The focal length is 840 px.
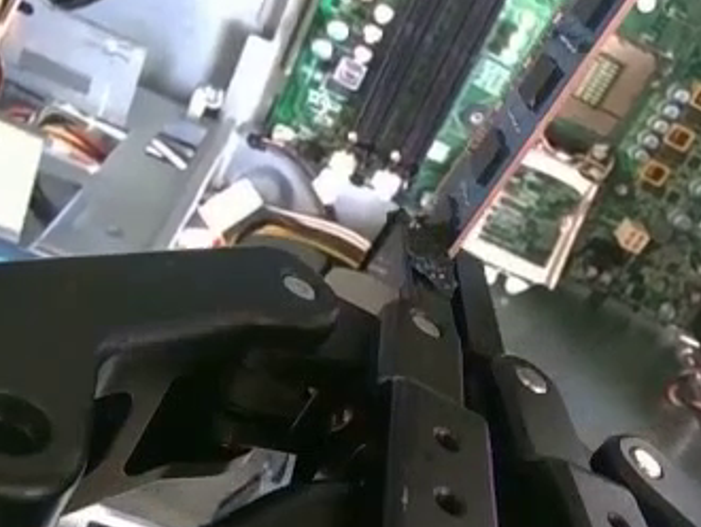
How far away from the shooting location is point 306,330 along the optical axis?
105 mm

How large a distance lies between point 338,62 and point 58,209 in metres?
0.141

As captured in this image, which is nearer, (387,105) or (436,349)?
(436,349)

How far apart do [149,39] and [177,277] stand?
29.9cm

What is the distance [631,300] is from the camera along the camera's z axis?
0.403 m

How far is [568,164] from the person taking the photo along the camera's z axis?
368mm

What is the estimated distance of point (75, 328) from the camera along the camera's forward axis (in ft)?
0.280

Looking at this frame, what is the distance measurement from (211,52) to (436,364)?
0.293 m

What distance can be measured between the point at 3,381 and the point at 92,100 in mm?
272

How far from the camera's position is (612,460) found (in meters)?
0.110

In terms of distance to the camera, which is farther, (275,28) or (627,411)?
(275,28)

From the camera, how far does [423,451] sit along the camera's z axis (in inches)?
3.47

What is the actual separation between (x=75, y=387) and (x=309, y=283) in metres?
0.045

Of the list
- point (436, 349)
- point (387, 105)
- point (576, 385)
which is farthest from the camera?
point (387, 105)

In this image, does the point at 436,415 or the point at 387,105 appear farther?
the point at 387,105

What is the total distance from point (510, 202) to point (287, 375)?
0.961 ft

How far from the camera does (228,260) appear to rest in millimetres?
111

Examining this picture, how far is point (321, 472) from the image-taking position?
0.347 feet

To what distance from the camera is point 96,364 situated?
82 mm

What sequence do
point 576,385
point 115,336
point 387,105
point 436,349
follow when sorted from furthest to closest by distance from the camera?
1. point 387,105
2. point 576,385
3. point 436,349
4. point 115,336

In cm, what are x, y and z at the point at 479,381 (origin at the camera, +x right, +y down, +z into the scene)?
(1.9, 1.8, 12.4)

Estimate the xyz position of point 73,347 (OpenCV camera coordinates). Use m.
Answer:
(-0.027, 0.008, 0.083)

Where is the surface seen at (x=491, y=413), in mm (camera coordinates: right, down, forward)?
(20, 21, 116)
